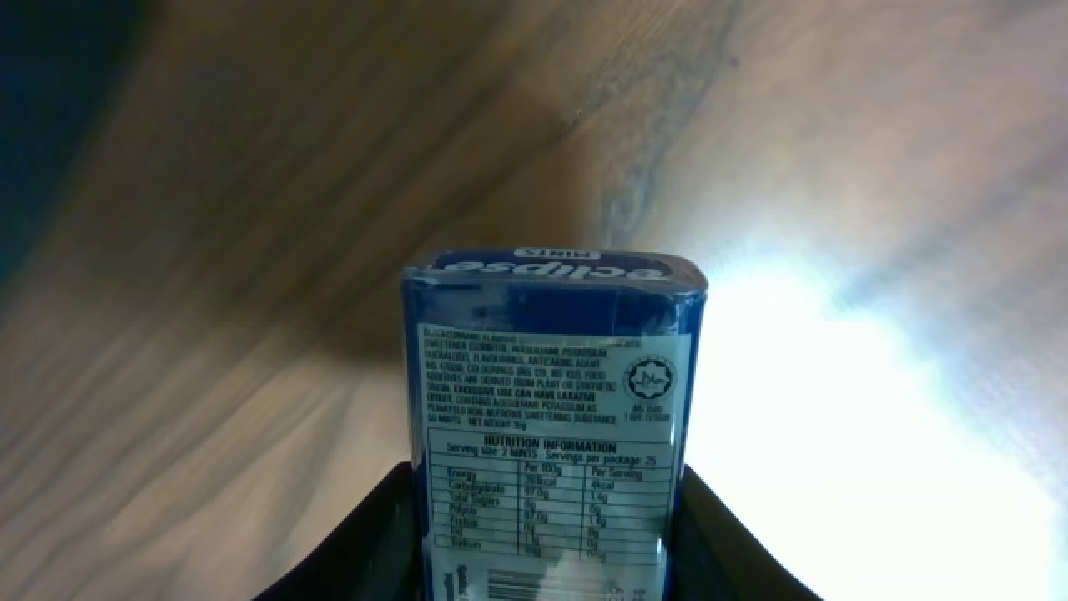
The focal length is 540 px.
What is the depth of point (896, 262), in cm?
11.0
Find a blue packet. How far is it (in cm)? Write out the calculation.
Position in the image: (551, 331)
Endpoints: (411, 424), (686, 424)
Span in the image = 686 − 411 = 275 px
Real span ≈ 3.6 cm
Distance from the camera = focal length × real span ÷ span in the image = 540 × 3.6 ÷ 275 = 7.1 cm
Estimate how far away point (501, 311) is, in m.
0.066
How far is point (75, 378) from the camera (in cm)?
13.1
